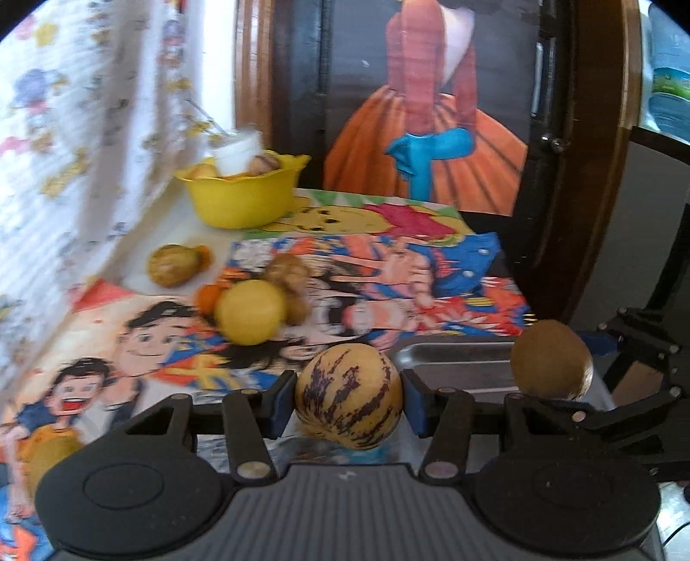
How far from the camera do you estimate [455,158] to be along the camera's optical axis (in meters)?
0.805

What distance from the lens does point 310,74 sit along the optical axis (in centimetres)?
66.4

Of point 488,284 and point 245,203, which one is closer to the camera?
point 488,284

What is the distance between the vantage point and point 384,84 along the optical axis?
2.244ft

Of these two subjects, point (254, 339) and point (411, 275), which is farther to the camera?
point (411, 275)

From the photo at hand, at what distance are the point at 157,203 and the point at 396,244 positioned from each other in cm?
36.5

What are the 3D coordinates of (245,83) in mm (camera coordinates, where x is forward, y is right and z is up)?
(490, -197, 415)

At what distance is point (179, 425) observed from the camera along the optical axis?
75mm

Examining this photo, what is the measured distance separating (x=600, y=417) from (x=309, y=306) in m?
0.277

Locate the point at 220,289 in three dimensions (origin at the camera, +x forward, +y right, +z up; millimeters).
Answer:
(307, -129, 10)

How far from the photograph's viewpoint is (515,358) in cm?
19.4

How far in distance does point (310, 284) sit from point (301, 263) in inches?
1.68

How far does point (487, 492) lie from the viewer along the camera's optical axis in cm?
4.7

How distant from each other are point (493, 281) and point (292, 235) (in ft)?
0.939

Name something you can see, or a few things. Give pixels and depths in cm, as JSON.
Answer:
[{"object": "metal tray", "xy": [457, 360], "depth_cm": 26.5}, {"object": "yellow bowl", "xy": [242, 194], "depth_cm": 42.1}, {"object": "brown fruit", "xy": [551, 363], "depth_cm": 17.2}, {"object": "greenish-brown fruit", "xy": [173, 265], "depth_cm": 32.1}, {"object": "yellow round fruit", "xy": [250, 311], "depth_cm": 25.4}]

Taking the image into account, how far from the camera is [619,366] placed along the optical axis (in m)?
0.554

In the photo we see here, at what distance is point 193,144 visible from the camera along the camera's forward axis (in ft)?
1.510

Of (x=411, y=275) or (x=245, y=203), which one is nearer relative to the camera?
(x=411, y=275)
